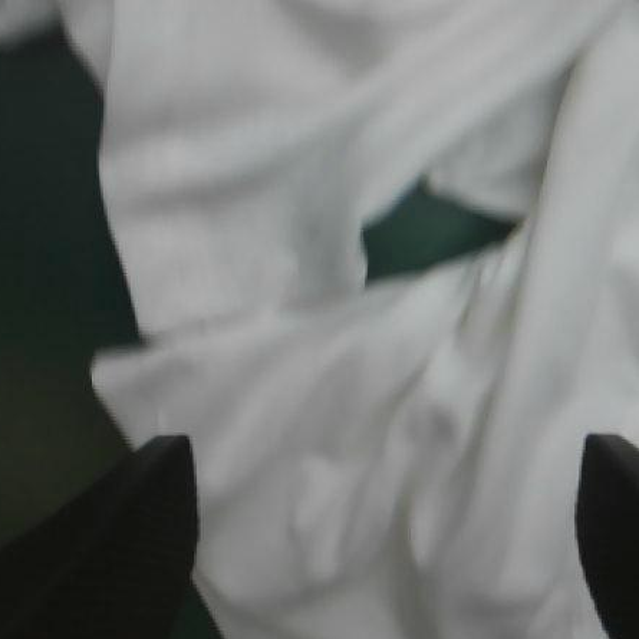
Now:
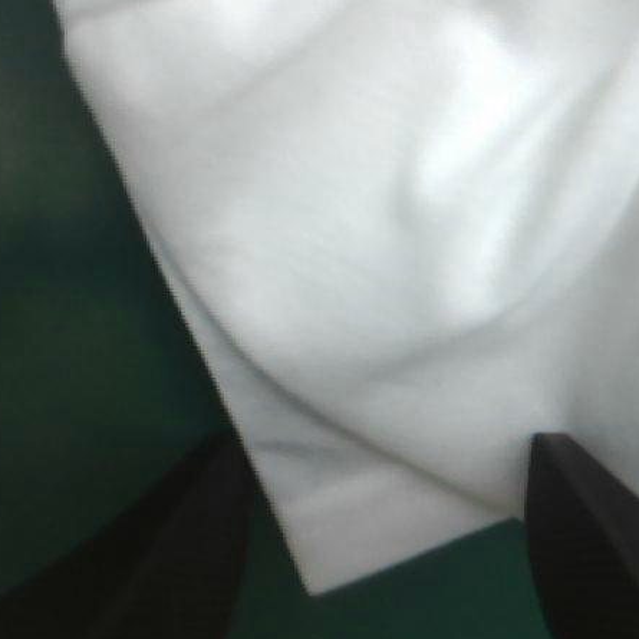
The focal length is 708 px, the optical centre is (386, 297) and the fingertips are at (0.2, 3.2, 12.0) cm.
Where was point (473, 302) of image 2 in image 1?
[325, 569]
